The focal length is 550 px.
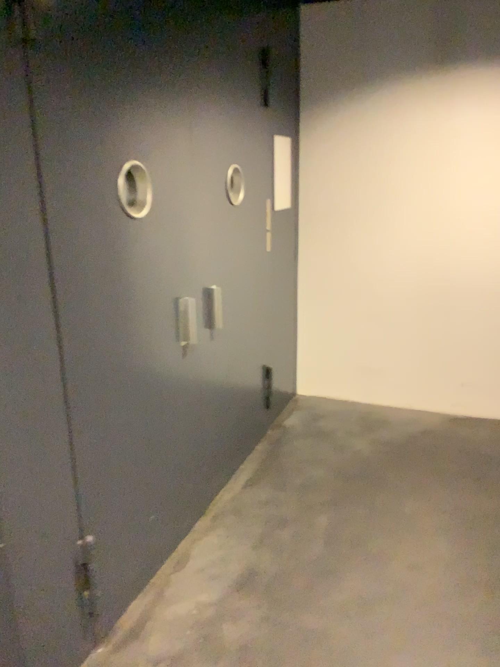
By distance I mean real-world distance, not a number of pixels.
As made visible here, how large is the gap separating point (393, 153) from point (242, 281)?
1358mm

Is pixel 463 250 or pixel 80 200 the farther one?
pixel 463 250

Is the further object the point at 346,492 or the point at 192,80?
the point at 346,492

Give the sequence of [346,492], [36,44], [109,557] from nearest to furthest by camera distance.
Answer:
[36,44] < [109,557] < [346,492]

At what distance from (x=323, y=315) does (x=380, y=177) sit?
3.28 feet

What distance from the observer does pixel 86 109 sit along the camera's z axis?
1642 mm

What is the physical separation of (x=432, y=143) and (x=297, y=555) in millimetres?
2485

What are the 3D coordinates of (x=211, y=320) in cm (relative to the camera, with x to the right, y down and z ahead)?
(-18, -3, 257)

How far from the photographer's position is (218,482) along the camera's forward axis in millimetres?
2842

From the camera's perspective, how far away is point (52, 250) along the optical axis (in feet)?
5.11

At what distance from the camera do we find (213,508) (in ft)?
8.89

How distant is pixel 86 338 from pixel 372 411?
2529mm

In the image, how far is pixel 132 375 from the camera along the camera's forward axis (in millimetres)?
2016

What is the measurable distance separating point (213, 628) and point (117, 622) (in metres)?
0.36

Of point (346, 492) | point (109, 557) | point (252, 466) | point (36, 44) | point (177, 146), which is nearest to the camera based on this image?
point (36, 44)

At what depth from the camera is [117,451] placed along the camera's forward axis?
196 centimetres

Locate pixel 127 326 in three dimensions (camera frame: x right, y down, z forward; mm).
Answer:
(-432, -2, 1959)

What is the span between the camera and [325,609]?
208 centimetres

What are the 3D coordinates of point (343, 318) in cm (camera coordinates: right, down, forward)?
(66, -6, 385)

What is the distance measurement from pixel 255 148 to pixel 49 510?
2096 millimetres

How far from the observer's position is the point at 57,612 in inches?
67.9

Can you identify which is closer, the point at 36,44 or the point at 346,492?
the point at 36,44

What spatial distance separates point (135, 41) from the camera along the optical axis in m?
1.83
